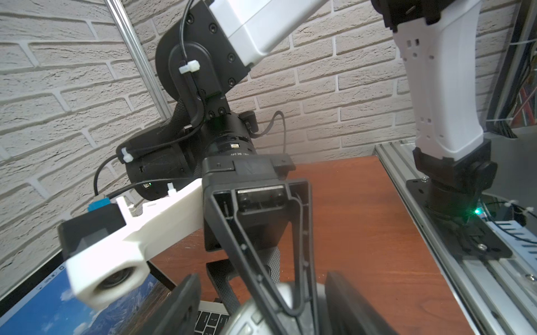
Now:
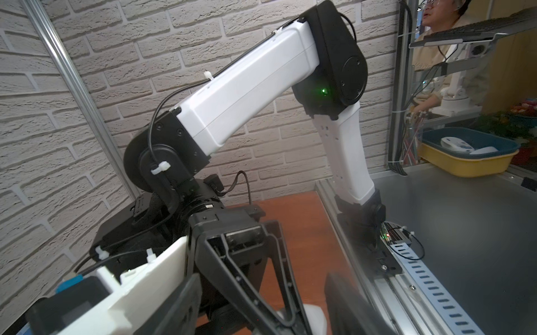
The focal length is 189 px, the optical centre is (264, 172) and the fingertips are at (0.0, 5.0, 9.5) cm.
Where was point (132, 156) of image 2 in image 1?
[164, 53]
